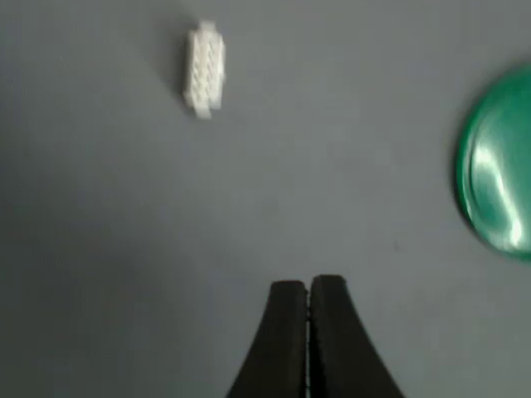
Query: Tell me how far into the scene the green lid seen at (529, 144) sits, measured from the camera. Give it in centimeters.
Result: ~27.3 cm
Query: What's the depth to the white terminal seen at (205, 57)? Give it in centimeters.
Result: ~23.1 cm
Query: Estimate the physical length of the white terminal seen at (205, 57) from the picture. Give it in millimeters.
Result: ~38 mm
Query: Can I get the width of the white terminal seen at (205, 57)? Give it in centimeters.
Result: ~1.4 cm
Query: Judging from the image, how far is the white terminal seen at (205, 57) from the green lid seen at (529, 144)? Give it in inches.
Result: ~5.9 in
